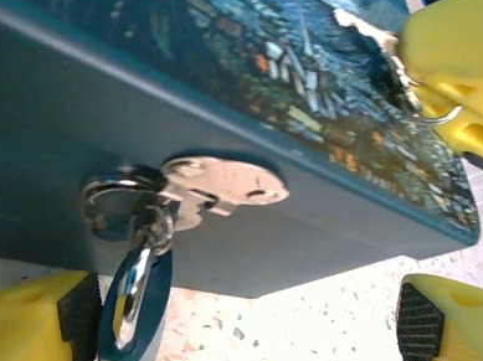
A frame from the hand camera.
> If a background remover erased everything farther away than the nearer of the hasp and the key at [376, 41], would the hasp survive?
yes
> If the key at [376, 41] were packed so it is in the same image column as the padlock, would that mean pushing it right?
no
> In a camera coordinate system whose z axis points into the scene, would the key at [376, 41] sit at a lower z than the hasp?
no
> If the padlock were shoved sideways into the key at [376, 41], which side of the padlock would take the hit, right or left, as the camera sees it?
right
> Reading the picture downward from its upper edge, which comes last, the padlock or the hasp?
the padlock
